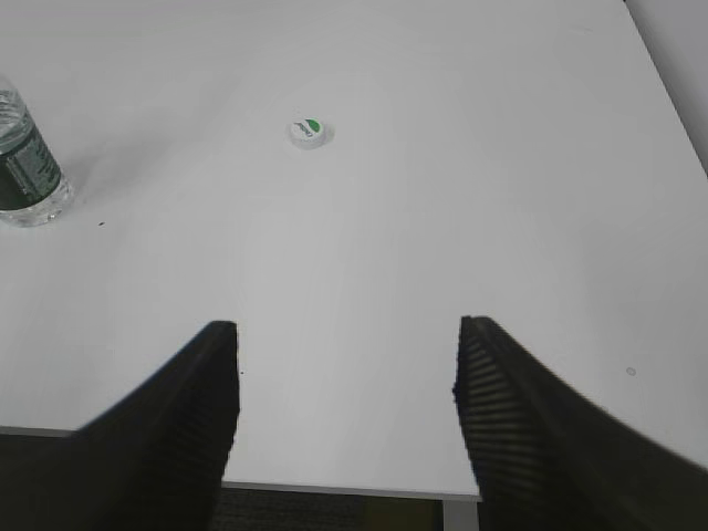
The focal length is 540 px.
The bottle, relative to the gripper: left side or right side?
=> left
